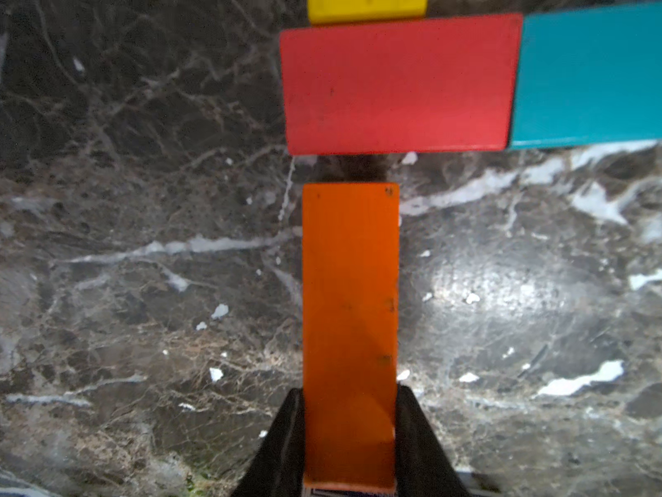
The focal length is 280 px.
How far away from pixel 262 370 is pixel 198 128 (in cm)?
9.3

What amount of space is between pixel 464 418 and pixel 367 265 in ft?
0.285

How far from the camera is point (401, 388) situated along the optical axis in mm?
89

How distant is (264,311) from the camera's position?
0.377 feet

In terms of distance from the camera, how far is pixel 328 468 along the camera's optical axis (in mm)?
86

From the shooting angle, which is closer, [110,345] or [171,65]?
[171,65]

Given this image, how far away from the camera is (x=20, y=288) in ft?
0.419

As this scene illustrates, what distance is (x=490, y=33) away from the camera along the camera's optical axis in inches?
2.54

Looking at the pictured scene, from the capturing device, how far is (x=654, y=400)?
0.104 metres

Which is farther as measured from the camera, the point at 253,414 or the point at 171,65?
the point at 253,414

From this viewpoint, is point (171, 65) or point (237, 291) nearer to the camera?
point (171, 65)

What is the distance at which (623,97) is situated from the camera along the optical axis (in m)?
0.065

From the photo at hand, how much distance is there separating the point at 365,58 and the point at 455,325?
3.55 inches

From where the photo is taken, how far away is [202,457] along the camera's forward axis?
146mm

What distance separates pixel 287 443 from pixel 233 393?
71mm

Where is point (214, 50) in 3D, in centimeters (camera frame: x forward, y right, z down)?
(8.8, -3.7, -5.9)

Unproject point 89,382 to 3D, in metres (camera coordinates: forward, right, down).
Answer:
(0.139, -0.115, 0.060)
